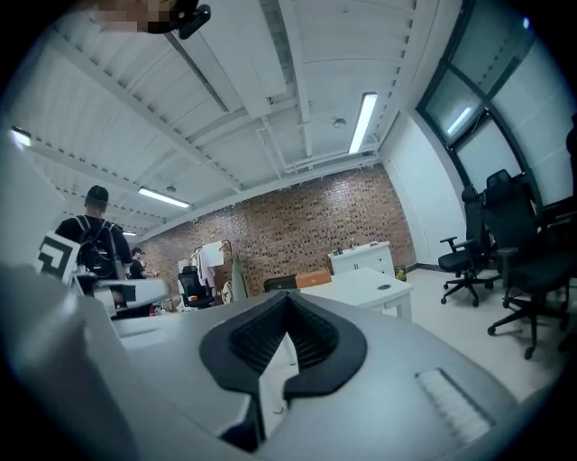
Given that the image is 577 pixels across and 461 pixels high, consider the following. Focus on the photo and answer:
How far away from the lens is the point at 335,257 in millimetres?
2114

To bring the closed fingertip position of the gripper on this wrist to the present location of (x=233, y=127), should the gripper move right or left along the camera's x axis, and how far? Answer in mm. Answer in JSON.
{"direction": "left", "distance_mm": 809}

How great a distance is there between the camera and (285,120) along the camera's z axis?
5.732 ft

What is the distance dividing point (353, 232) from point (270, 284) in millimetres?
2135

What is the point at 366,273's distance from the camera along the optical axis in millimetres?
811

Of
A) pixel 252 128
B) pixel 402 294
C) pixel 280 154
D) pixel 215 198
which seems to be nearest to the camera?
pixel 402 294

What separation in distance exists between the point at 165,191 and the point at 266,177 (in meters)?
2.416

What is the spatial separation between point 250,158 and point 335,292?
260.5 cm

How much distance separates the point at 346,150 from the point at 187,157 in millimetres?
2775

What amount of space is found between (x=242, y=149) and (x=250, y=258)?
217.4cm

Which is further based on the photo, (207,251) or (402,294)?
(207,251)

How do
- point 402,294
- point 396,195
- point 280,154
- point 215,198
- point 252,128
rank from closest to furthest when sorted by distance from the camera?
point 402,294 → point 252,128 → point 280,154 → point 396,195 → point 215,198

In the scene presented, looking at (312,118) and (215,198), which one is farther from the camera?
(215,198)

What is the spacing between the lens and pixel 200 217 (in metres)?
3.298

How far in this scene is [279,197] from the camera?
9.676ft

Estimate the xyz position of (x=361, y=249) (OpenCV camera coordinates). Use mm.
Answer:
(1177, 382, 2030)

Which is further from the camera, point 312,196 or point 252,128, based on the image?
point 312,196

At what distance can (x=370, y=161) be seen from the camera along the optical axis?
2616 millimetres

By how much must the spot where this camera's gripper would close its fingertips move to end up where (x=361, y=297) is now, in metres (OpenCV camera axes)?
(0.299, 0.233, 0.364)

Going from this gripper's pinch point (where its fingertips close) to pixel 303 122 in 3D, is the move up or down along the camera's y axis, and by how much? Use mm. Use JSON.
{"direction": "up", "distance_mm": 1518}

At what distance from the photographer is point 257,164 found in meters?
2.636

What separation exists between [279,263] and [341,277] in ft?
6.441

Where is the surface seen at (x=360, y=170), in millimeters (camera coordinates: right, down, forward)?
(1575, -1231, 2697)

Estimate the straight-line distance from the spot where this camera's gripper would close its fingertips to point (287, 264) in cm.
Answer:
267.7

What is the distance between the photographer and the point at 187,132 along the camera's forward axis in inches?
57.11

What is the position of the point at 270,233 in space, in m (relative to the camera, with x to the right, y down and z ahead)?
(-0.378, 0.157, 2.853)

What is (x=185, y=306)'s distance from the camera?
75.20 inches
